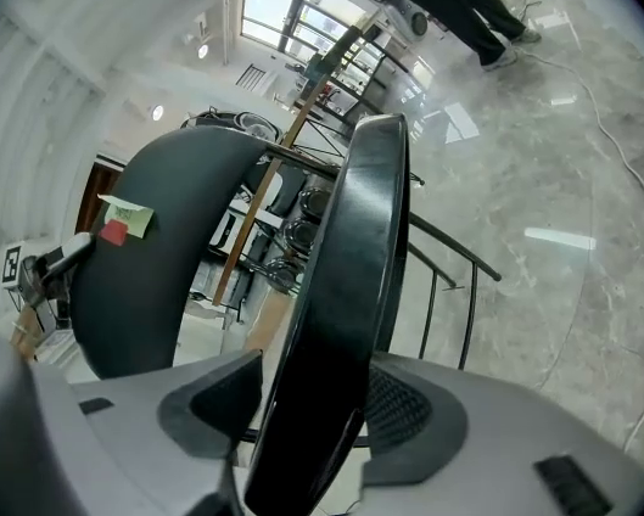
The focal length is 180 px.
How far is it from the surface at <257, 167> over to the surface at <455, 177> (meters)? Reply in plain English.
Measured in 3D, the distance from the surface at <257, 167> to the surface at <455, 177> is 0.92 meters.
What depth would a depth sensor at the camera report for the surface at <229, 239> (meters)? Reply in plain English.
In this image, the depth of the surface at <229, 239> is roughly 2.33 meters.
Quick one: depth of the surface at <268, 115> (meters)? Reply in plain English.
From the lens, the surface at <268, 115> is about 1.43 meters away.
When you look at this picture and think about how far things are from the camera, which would you say is nearer, the surface at <304, 228> or the surface at <284, 173>? Reply in plain English.
Looking at the surface at <304, 228> and the surface at <284, 173>, what sits nearer the lens is the surface at <304, 228>.
distance from camera to the surface at <464, 264> (meters)? Reply in plain English.
The distance from the camera to the surface at <464, 264> is 0.62 meters.
Distance, the surface at <229, 239> to the surface at <284, 173> (meters)? Reply in plain English.
Measured point to point, the surface at <229, 239> and the surface at <284, 173> are 1.16 meters apart.
How far from the camera would you say the surface at <257, 167> is (meters)? Reply in plain English.
From the lens, the surface at <257, 167> is about 0.63 meters away.
Based on this photo, what's the distance between the surface at <304, 228> and the surface at <464, 264> (meters)? Reply in plain English.
The distance separating the surface at <304, 228> and the surface at <464, 264> is roughly 1.19 meters.
